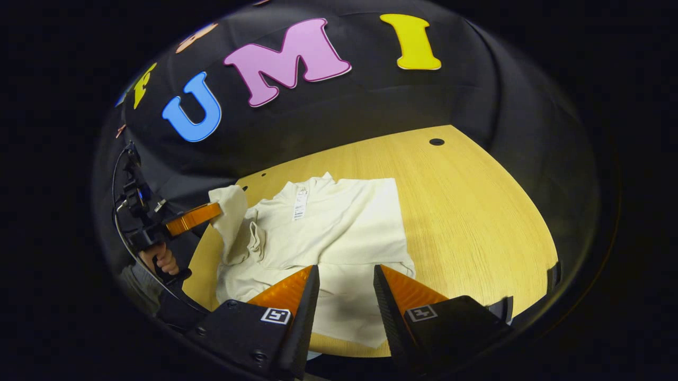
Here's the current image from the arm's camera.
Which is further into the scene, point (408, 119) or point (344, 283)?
point (408, 119)
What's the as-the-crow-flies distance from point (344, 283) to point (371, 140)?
0.603 m
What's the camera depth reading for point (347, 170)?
0.546 m
